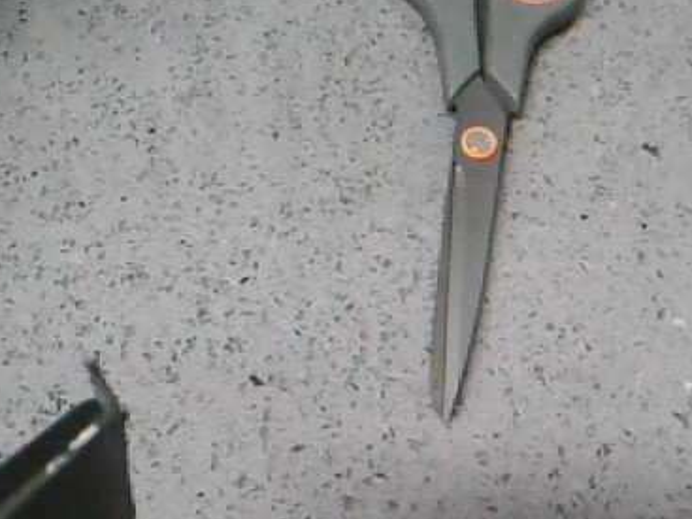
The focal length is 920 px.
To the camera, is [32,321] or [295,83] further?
[295,83]

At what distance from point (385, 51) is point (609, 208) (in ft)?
0.281

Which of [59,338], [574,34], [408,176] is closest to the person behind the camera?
[59,338]

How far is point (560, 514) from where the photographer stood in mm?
229

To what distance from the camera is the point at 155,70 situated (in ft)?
0.928

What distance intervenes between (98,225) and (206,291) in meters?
0.036

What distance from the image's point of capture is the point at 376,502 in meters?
0.230

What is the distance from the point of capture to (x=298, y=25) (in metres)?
0.292

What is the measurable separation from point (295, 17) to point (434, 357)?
121 mm

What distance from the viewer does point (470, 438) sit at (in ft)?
0.777

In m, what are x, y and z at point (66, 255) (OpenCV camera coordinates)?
(-0.074, -0.001, 0.256)

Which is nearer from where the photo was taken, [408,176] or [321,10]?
[408,176]

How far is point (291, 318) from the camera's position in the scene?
0.820 ft

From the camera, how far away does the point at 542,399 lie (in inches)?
9.51

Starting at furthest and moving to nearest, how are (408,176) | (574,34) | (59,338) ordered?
(574,34) → (408,176) → (59,338)

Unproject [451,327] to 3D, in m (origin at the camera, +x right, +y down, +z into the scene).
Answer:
(0.028, 0.018, 0.243)

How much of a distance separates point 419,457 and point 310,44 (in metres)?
0.133

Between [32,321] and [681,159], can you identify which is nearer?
[32,321]

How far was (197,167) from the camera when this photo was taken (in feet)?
0.882

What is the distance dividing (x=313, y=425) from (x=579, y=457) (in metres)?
0.068

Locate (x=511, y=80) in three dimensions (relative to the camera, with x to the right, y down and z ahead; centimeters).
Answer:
(5.0, -5.4, 27.4)

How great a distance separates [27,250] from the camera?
0.842ft

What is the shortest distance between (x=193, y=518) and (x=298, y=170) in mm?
99
